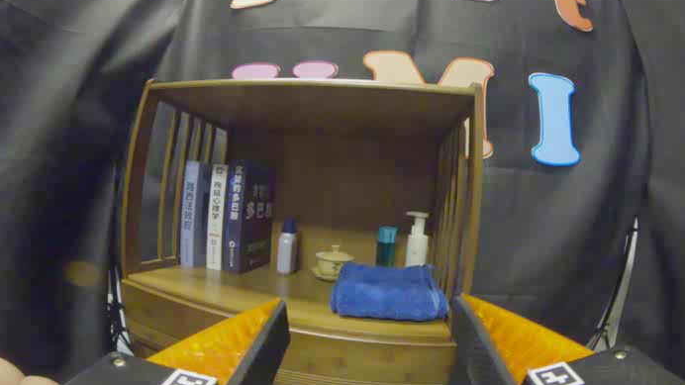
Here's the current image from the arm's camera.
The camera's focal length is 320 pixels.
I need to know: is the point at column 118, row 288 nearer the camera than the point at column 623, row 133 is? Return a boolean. False
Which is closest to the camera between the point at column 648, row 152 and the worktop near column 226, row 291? worktop near column 226, row 291
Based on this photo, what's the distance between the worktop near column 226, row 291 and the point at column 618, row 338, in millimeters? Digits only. 1133
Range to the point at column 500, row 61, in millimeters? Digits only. 753
